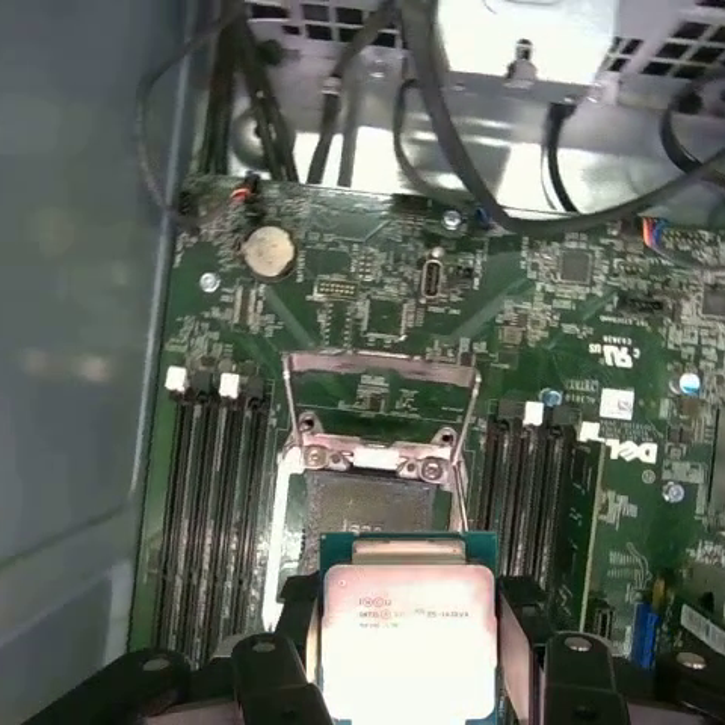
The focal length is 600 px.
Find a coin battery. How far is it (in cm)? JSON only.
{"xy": [268, 251], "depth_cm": 23.8}
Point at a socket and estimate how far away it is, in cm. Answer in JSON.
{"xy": [370, 506], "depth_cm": 23.7}
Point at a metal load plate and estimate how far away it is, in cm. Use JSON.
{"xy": [381, 396], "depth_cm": 24.3}
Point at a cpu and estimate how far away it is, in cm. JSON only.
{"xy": [408, 626], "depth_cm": 14.2}
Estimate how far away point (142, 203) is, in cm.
21.8
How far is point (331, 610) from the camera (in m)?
0.143
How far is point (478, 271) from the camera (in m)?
0.243
